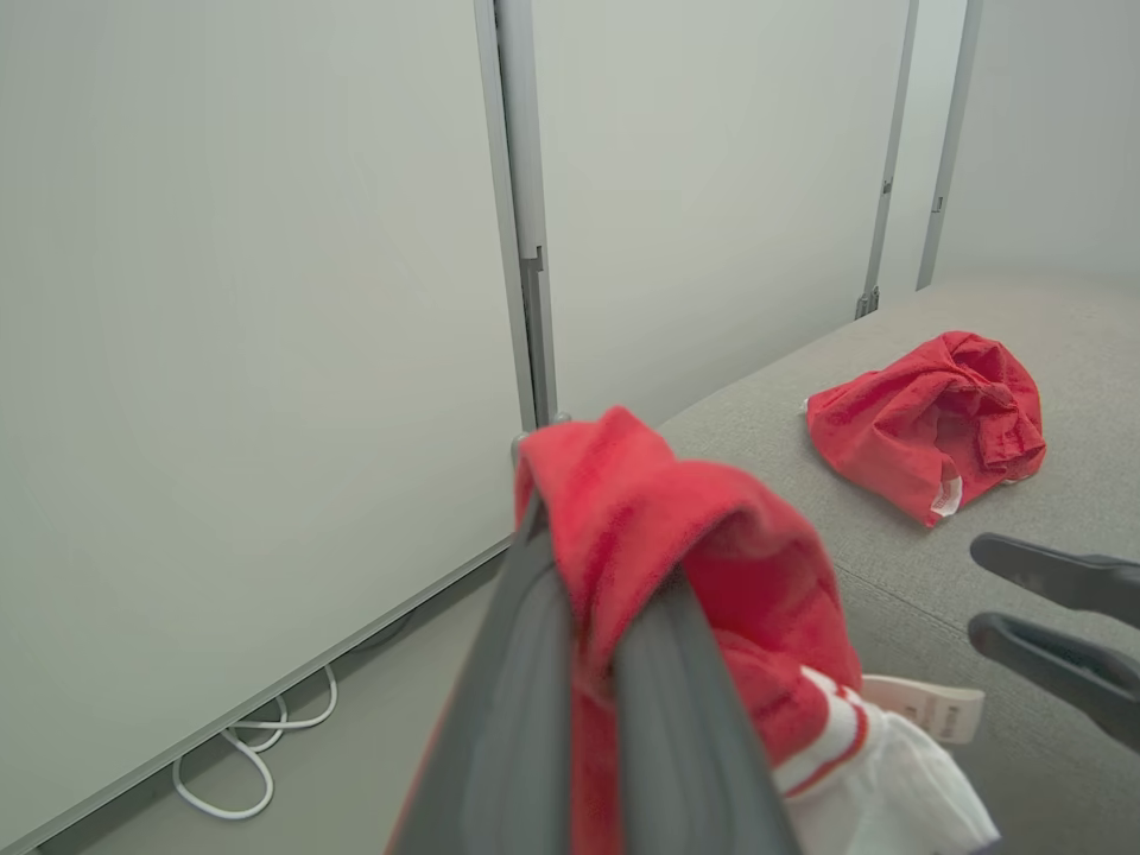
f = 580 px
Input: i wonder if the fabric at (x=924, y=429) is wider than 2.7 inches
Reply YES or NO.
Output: YES
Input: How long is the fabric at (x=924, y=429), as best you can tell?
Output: 7.2 inches
